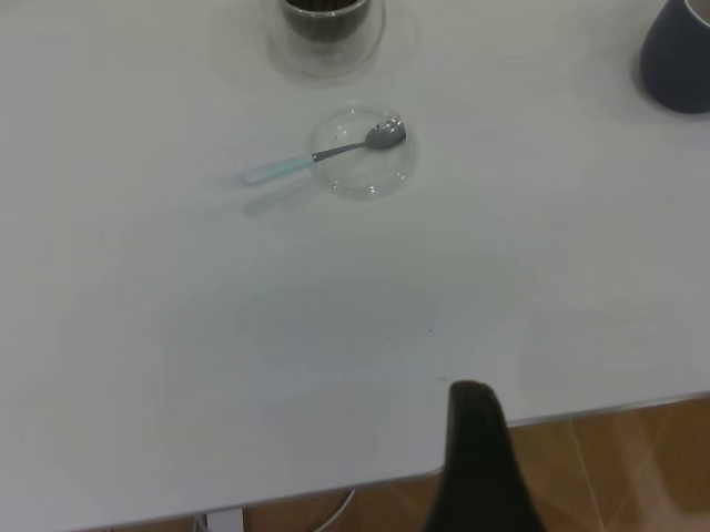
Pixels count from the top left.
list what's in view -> white table, small clear dish, spoon with pale blue handle, clear glass with dark contents, dark cup-like container, brown tiled floor, white cable, dark gripper finger
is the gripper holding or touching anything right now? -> No, the dark finger at the bottom edge doesn't appear to be holding or touching anything.
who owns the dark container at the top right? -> can't tell from the photo
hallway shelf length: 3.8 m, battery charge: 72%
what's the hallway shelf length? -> 3.8 m
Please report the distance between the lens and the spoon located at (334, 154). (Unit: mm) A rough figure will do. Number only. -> 561
